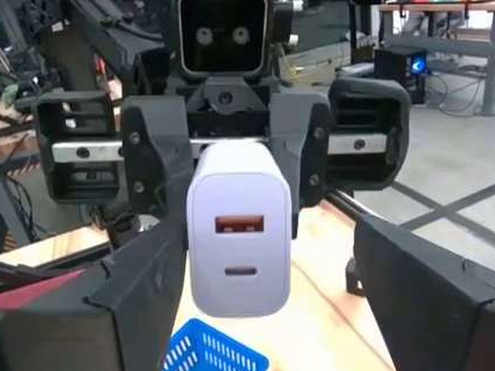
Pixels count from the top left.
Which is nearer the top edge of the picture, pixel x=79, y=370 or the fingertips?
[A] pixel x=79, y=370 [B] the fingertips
[B] the fingertips
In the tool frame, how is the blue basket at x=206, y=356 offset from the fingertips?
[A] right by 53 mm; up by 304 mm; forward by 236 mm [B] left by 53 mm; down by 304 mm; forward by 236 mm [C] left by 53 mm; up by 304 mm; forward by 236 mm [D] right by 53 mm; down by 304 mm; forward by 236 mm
[B] left by 53 mm; down by 304 mm; forward by 236 mm
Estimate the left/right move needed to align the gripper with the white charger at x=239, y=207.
Left by 11 mm.
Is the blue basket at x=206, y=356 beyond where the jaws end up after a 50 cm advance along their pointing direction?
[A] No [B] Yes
[A] No
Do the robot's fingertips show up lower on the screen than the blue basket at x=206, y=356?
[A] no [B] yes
[A] no
